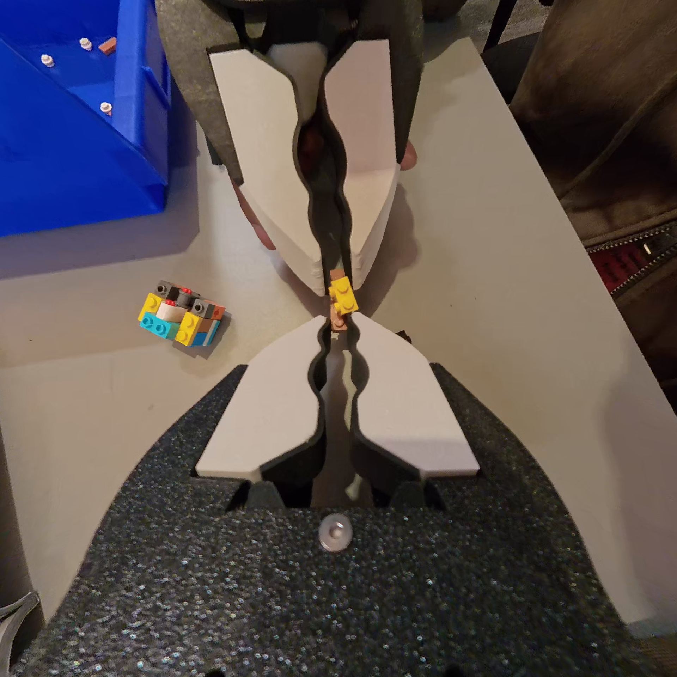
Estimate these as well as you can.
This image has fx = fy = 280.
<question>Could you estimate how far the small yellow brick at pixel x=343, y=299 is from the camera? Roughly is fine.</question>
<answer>5 inches</answer>
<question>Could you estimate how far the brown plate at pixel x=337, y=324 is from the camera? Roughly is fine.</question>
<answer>5 inches</answer>
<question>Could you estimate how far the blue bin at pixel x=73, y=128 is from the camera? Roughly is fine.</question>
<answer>5 inches</answer>
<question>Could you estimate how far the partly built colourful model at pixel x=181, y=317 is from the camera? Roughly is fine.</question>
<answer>6 inches</answer>
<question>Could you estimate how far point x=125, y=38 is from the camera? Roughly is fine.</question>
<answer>6 inches</answer>
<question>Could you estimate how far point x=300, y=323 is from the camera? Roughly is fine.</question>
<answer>7 inches</answer>
